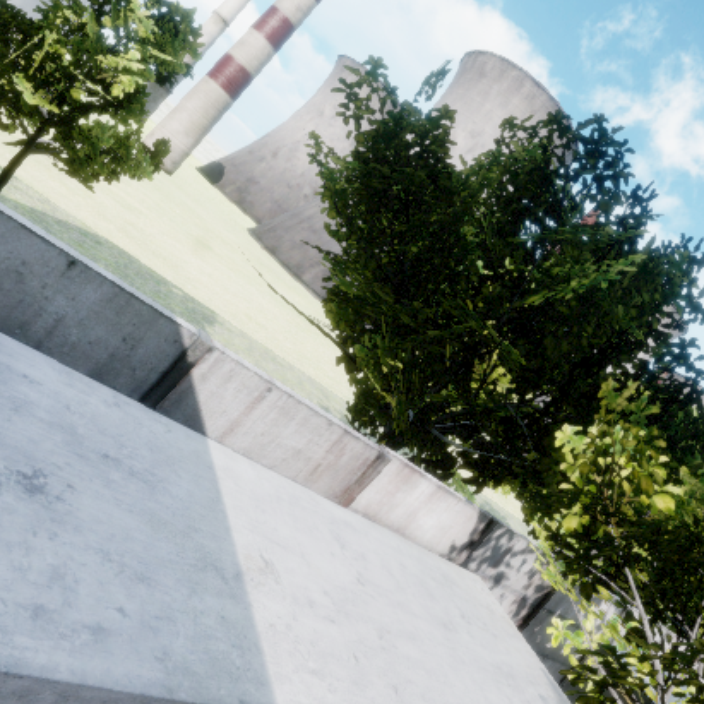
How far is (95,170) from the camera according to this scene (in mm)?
12752

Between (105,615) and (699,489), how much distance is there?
8626 mm

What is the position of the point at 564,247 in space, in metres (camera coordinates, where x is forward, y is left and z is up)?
(9.18, -3.76, 1.85)

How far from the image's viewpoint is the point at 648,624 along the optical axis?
563cm

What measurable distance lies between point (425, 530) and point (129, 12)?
11.9 metres

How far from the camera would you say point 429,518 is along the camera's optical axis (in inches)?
330

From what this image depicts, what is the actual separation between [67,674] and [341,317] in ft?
26.3

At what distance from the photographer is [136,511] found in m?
3.12

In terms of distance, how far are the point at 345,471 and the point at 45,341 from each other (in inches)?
145

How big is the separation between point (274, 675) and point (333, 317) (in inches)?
287

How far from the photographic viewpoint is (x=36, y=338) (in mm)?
5173

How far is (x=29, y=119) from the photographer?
41.9 feet

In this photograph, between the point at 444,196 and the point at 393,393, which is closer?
the point at 444,196

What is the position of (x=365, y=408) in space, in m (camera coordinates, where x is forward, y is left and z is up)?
(10.83, -0.33, -1.06)

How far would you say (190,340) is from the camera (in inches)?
222

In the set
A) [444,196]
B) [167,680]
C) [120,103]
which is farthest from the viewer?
[120,103]

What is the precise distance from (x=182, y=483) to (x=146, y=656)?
4.43 feet

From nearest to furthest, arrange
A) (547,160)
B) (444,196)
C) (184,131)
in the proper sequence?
(547,160) < (444,196) < (184,131)

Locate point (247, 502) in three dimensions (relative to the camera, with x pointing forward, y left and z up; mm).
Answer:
(4074, 709, -1047)

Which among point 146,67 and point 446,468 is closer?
point 446,468

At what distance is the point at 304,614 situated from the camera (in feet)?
11.2

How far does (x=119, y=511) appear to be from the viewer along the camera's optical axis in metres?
3.02

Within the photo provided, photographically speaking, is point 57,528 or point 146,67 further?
point 146,67
